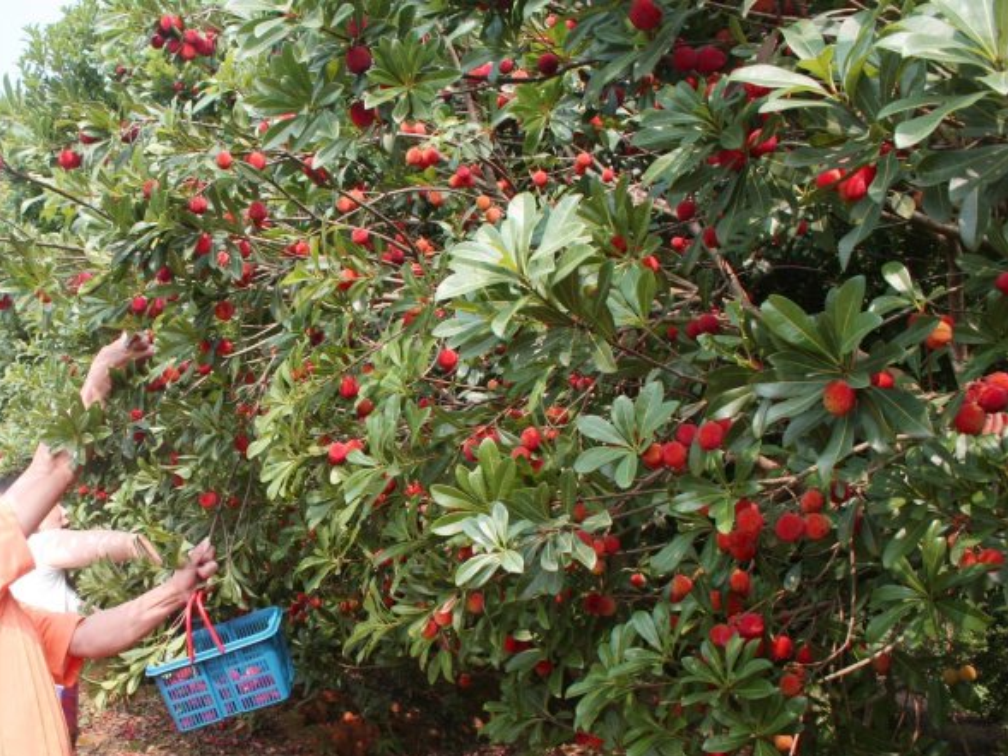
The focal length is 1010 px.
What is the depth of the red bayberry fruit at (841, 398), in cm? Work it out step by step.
Opposite edges: (839, 379), (839, 416)
True size ≈ 5.4 cm
Size in pixels = 416 − 379 = 37 px
Depth = focal length × true size ÷ size in pixels = 1010 × 5.4 ÷ 37 = 147.4 cm
